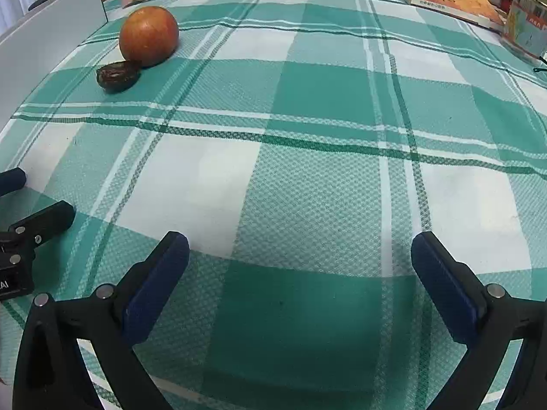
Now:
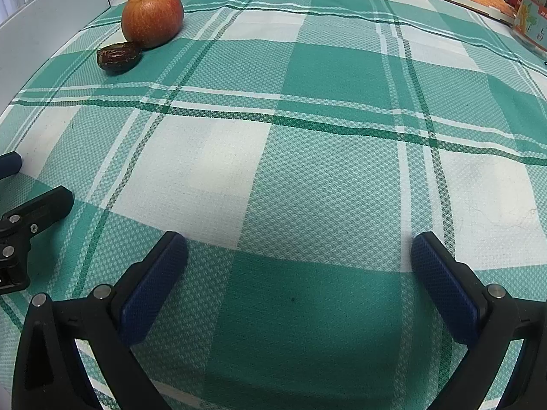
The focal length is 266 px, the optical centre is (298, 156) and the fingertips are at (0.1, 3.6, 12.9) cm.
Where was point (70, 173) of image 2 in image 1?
[74, 188]
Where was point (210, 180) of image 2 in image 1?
[206, 196]
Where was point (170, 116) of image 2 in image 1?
[168, 135]
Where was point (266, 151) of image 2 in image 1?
[256, 168]
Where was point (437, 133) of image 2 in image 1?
[419, 147]
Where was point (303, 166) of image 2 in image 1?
[291, 182]
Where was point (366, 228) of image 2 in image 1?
[347, 238]
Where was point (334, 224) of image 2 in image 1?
[319, 235]
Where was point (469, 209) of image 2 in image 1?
[448, 218]
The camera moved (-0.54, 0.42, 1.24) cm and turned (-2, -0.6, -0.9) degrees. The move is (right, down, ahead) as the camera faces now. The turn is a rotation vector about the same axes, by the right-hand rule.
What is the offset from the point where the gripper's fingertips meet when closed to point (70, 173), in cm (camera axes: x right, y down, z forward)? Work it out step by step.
Match in image 1: (74, 188)
Lens distortion: too large to triangulate
Estimated depth ~ 12.8 cm
Right of the camera ~ -15.2 cm
Down from the camera ~ 1.1 cm
Offset = (right, down, depth) - fingertips = (-15.2, 1.1, 12.8) - (0.1, 3.6, 12.9) = (-15.3, -2.5, -0.1) cm
If I closed now, would that point be between the fingertips? no
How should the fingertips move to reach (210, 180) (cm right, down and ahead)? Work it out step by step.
Match in image 1: (206, 196)
Lens distortion: small
With the camera's turn undone = (206, 196) rotated by (2, 0.6, 0.9) degrees = (209, 185)
Disparity in y = 185 - 180 = 5 px, too small to triangulate
Estimated depth ~ 13.1 cm
Right of the camera ~ -4.5 cm
Down from the camera ~ 1.2 cm
Offset = (right, down, depth) - fingertips = (-4.5, 1.2, 13.1) - (0.1, 3.6, 12.9) = (-4.6, -2.4, 0.2) cm
If I closed now, would that point be between the fingertips? no
